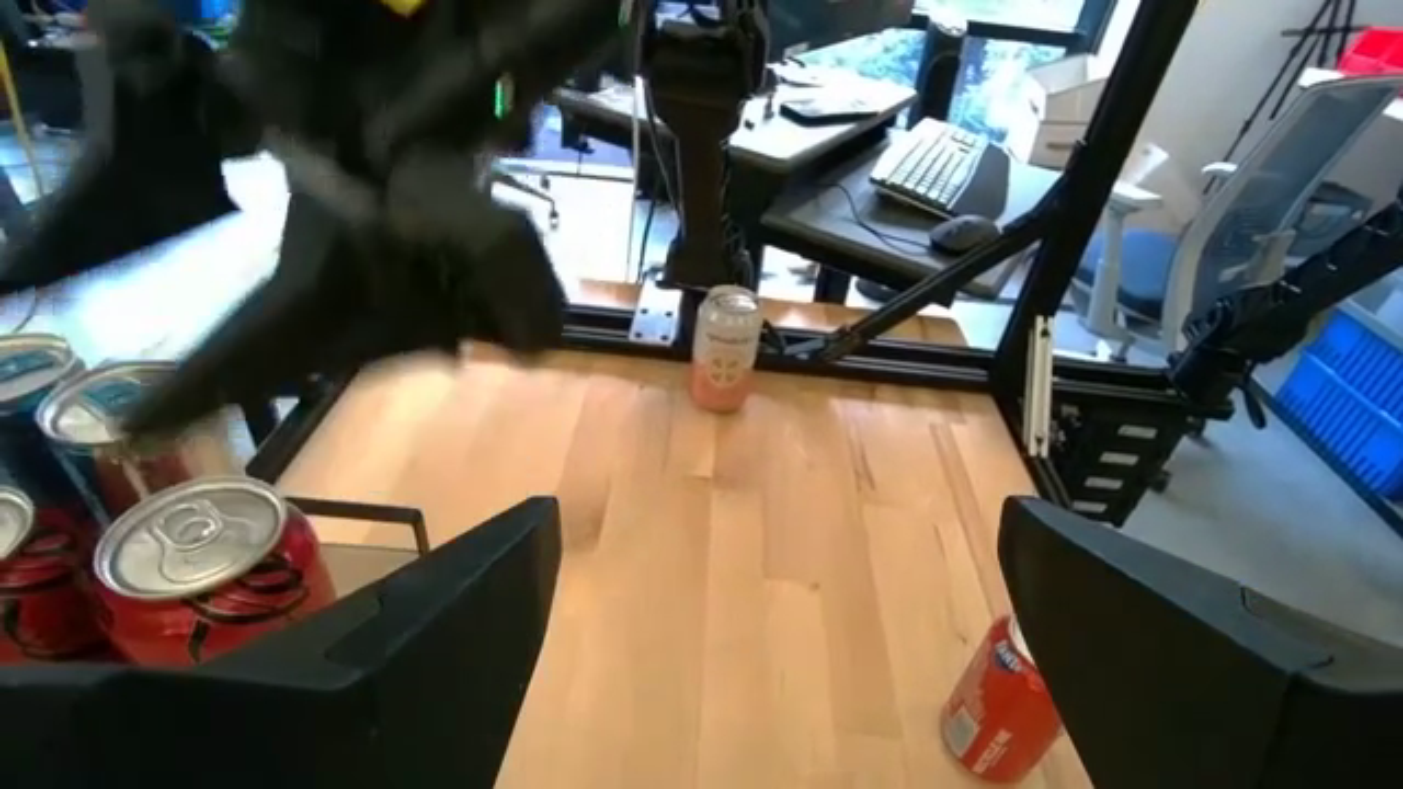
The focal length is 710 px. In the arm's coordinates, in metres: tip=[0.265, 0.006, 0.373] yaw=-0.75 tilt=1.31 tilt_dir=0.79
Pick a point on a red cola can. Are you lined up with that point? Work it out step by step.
Red cola can: pixel (47, 570)
Spot straight below the gripper: below the picture
Gap right in the picture ≈ -0.210 m
Gap up in the picture ≈ 0.074 m
Picture right, in the arm's axes = (cos(yaw), sin(yaw)) = (cos(-0.75), sin(-0.75)) = (0.732, -0.682)
Picture up, in the arm's axes = (-sin(yaw), cos(yaw)) = (0.682, 0.732)
Move = gap right × picture right + gap up × picture up = -0.210 × (0.732, -0.682) + 0.074 × (0.682, 0.732) = (-0.103, 0.197) m
Target = tip + move = (0.265, 0.006) + (-0.103, 0.197) = (0.162, 0.203) m
Length of the move = √((-0.103)² + 0.197²) = 0.222 m
Lined up (within 0.02 m)? 0.222 ≥ 0.02, so no
